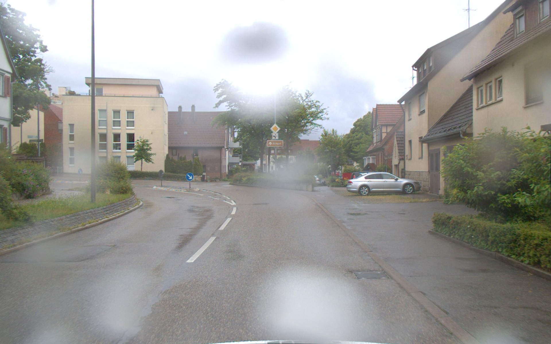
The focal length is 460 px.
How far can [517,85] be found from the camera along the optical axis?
16327mm

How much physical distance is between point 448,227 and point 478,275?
146 inches

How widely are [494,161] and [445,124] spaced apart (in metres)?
17.9

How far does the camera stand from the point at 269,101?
134 feet

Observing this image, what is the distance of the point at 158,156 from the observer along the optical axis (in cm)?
5890

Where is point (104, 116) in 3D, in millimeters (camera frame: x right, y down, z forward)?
(-21908, -6298, 57995)

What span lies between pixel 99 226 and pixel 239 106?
3105 cm

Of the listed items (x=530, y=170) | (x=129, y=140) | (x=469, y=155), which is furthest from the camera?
(x=129, y=140)

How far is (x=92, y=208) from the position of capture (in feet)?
49.5

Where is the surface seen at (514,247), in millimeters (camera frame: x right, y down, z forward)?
(3798, 1212, 7520)

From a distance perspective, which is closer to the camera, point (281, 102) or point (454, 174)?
point (454, 174)

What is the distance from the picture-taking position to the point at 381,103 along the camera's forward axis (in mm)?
55023

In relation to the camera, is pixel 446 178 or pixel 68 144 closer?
pixel 446 178

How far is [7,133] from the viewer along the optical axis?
2444 cm

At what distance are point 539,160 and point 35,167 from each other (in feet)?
69.4

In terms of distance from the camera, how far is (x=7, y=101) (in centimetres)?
2440

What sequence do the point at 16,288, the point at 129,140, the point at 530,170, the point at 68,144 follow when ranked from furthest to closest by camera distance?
1. the point at 129,140
2. the point at 68,144
3. the point at 530,170
4. the point at 16,288

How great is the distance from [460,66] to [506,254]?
2420 cm

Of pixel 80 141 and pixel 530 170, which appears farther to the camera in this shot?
pixel 80 141

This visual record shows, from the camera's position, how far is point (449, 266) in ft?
23.9

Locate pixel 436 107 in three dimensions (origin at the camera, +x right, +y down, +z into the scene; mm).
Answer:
(9946, -3747, 29362)

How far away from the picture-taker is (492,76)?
1874cm

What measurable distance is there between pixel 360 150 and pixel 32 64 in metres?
49.7
